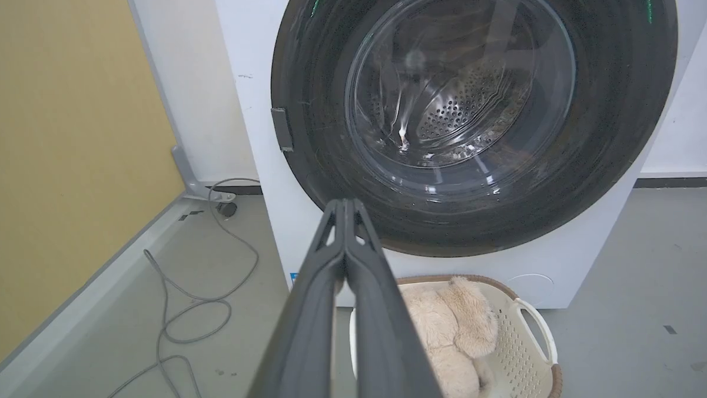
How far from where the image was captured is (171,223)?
1054 mm

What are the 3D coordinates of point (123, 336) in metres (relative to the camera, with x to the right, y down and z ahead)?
(-0.561, 0.337, 0.691)

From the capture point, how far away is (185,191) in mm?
1106

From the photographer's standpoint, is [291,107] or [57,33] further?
[57,33]

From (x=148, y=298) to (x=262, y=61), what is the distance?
75.5 centimetres

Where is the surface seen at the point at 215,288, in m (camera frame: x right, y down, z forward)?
(-0.379, 0.246, 0.796)

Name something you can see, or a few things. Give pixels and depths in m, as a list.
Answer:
- door (471, 109): 0.438 m

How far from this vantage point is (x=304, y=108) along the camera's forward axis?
1.279 feet

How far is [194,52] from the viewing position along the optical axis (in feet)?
2.927

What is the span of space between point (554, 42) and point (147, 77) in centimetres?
107.9

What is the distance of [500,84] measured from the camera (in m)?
0.409

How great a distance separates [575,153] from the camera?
15.30 inches

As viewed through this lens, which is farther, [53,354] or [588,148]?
[53,354]

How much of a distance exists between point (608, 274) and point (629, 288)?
0.164 feet

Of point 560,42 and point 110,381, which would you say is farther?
point 110,381

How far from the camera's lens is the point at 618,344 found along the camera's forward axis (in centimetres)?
58.0

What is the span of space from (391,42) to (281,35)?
0.142 m

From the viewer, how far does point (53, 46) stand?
0.604 m
